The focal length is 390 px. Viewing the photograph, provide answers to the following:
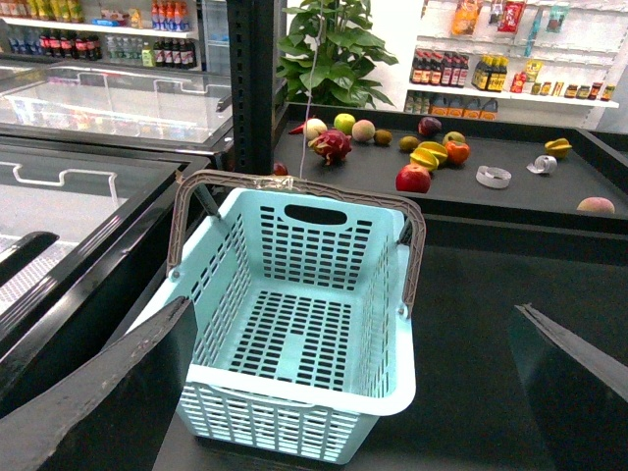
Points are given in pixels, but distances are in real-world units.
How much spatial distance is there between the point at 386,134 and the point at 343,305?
0.920 m

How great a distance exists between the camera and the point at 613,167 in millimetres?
1340

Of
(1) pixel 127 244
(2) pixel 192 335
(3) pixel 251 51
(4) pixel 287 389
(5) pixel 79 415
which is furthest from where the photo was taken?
(3) pixel 251 51

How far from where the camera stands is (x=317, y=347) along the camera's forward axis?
0.642 metres

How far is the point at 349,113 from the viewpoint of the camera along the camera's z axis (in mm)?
1596

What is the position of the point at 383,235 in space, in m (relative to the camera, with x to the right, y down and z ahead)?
(0.117, -0.010, 0.659)

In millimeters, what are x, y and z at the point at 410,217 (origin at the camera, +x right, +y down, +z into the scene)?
(104, -25, 418)

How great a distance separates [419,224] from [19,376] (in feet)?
1.466

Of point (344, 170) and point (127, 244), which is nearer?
point (127, 244)

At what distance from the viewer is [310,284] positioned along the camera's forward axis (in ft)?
2.461

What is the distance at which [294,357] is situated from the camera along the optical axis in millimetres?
622

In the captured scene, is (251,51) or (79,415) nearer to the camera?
(79,415)

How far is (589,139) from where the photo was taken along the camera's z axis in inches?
58.32

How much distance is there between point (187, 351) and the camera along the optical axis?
97 mm

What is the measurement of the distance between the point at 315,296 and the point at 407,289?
333 millimetres

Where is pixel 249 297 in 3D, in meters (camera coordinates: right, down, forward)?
(-0.117, 0.104, 0.718)

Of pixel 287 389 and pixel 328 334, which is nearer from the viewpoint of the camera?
pixel 287 389

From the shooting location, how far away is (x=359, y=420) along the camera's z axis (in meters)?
0.384

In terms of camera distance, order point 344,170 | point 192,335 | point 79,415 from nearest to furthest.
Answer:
1. point 79,415
2. point 192,335
3. point 344,170

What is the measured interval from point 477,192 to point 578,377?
3.998 ft

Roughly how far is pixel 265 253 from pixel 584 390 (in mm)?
671

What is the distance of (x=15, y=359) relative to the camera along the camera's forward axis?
0.414 meters
